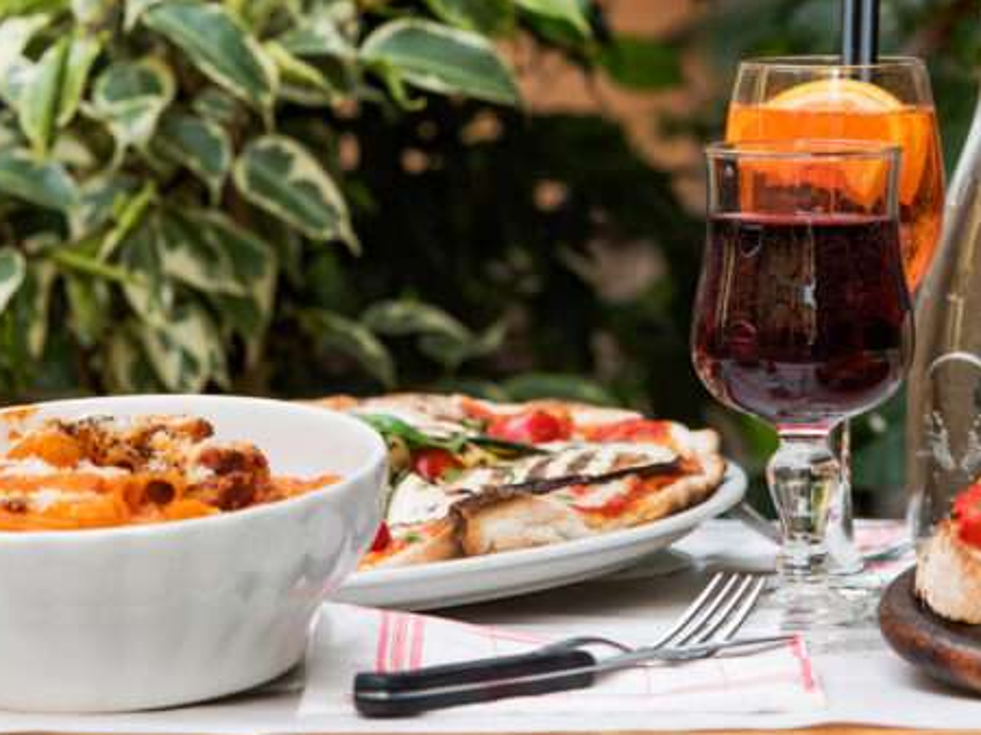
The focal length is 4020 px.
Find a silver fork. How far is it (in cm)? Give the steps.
Location: (574, 659)
Edge pixels: (354, 707), (792, 637)
Apparent span = sqrt((792 - 354)**2 + (707 - 637)**2) = 444 px
Actual span ~ 15.4 cm
Distance = focal length * actual span / apparent span = 4020 * 15.4 / 444 = 139.4 cm
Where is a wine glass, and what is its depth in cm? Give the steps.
Location: (857, 118)
Edge pixels: (836, 55), (866, 570)
Apparent span = sqrt((866 - 836)**2 + (570 - 55)**2) = 516 px
Actual span ~ 20.7 cm
Distance = focal length * actual span / apparent span = 4020 * 20.7 / 516 = 161.3 cm
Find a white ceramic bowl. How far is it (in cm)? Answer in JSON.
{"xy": [114, 572], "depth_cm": 134.6}
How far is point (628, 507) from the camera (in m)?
1.544
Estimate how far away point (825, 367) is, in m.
1.467
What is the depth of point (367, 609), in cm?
150.3
